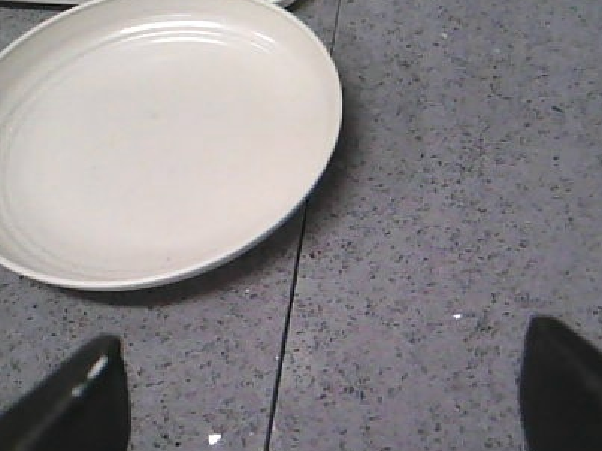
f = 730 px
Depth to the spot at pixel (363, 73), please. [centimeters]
40.6 cm
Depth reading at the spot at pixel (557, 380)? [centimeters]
10.0 cm
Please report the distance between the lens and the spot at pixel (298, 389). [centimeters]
30.5 cm
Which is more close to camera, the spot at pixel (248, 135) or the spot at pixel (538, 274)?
The spot at pixel (538, 274)
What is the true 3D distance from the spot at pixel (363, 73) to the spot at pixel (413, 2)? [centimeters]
6.7 cm
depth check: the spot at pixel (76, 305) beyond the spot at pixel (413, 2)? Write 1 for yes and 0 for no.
0
